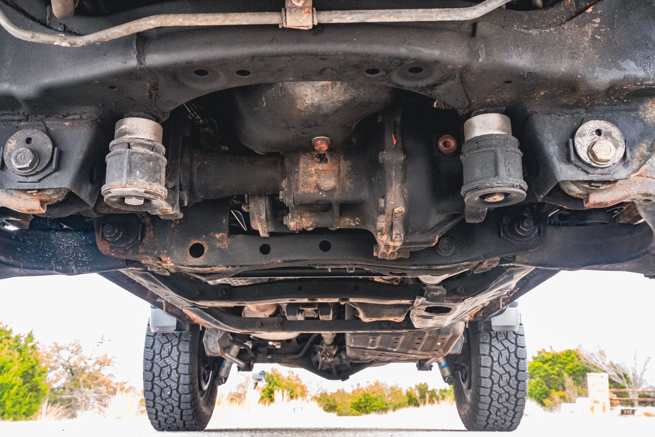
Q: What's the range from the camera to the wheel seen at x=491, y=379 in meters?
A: 2.92 m
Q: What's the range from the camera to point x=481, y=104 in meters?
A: 1.84 m
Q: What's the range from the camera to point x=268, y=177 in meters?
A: 1.99 m
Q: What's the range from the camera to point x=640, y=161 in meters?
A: 1.82 m
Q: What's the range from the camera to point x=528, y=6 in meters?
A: 1.81 m
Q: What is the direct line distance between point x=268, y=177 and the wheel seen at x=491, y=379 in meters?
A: 1.55 m
